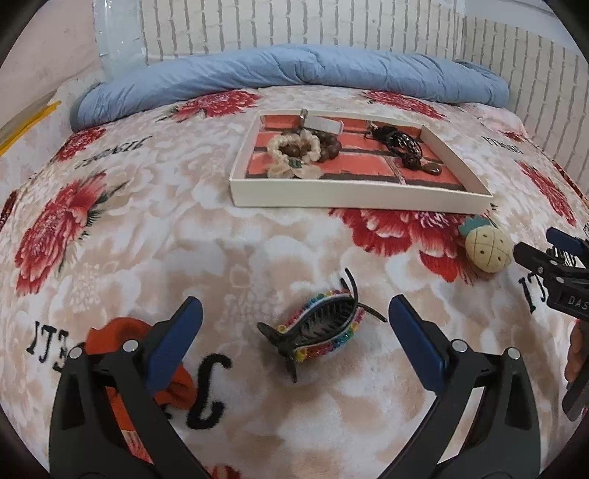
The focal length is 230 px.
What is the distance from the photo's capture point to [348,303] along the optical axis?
155 millimetres

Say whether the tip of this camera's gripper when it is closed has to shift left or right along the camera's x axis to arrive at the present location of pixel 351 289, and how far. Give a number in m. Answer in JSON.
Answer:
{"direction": "right", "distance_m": 0.046}

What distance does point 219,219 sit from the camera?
0.724ft

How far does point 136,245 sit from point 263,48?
78.9 centimetres

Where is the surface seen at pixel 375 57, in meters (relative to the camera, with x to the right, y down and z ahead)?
(0.313, -0.686, 0.641)

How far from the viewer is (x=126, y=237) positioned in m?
0.20

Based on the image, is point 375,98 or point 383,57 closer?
point 375,98

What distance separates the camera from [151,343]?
0.216ft

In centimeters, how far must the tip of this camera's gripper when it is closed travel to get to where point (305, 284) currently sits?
5.1

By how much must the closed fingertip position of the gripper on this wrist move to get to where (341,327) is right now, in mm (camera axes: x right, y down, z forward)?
(31, 27, 10)

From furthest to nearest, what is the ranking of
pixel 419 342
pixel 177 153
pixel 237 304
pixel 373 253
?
pixel 177 153
pixel 373 253
pixel 237 304
pixel 419 342

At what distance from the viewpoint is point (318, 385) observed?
12.7 centimetres

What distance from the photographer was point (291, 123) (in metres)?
0.38

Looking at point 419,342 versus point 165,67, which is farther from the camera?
point 165,67

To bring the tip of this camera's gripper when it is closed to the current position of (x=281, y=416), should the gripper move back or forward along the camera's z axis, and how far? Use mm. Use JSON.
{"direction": "back", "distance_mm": 19}

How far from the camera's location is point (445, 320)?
0.15 meters

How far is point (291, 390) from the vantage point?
0.12m

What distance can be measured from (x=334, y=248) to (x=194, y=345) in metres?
0.14

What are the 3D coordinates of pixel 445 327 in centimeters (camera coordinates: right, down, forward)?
(12.6, 7.7, 14.7)

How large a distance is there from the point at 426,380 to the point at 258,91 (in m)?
0.78

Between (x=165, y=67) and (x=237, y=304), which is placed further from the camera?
(x=165, y=67)

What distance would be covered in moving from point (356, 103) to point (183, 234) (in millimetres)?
541

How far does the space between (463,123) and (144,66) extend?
1427 mm

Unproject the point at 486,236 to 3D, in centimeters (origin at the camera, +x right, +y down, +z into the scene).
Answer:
(19.4, 0.2, 17.0)

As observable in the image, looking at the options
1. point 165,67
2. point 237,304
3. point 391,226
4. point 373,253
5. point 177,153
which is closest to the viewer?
point 237,304

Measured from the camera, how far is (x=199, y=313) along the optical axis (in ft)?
0.33

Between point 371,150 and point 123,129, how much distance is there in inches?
27.09
